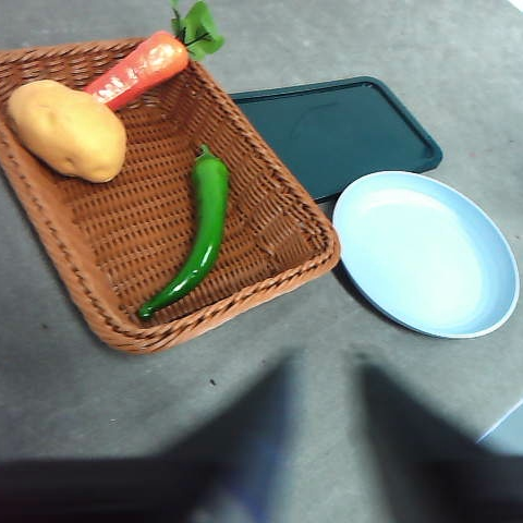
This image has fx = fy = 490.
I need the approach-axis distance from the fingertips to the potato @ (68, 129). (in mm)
I'd say 274 millimeters.
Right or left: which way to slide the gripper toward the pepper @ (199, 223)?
I'm going with left.
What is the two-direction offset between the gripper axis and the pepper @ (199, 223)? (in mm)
To line the gripper up with the pepper @ (199, 223) in its own frame, it should move 103 millimeters left and 40 millimeters down.
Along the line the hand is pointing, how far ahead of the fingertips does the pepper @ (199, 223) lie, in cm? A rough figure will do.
28 centimeters ahead.
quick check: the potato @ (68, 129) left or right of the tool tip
Should be left.
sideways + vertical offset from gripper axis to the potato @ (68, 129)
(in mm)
The gripper should go 192 millimeters left and 34 millimeters up.
